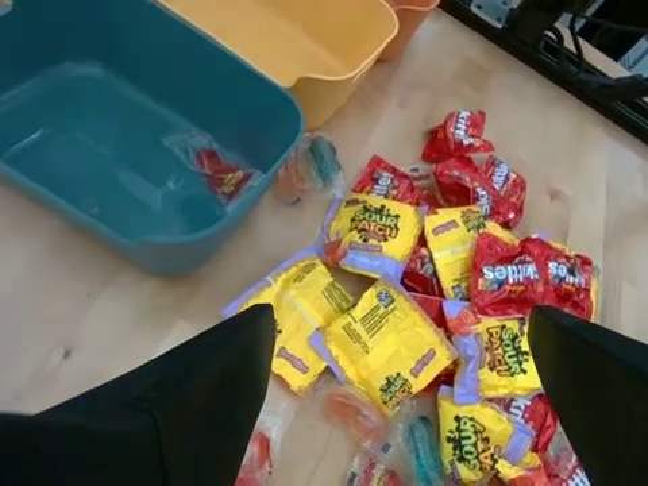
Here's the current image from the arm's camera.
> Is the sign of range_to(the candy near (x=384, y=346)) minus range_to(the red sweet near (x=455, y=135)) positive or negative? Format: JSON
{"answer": "negative"}
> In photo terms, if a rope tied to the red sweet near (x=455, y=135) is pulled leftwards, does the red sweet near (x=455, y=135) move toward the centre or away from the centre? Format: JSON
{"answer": "toward the centre"}
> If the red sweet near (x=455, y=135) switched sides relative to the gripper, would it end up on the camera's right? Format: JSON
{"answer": "no"}
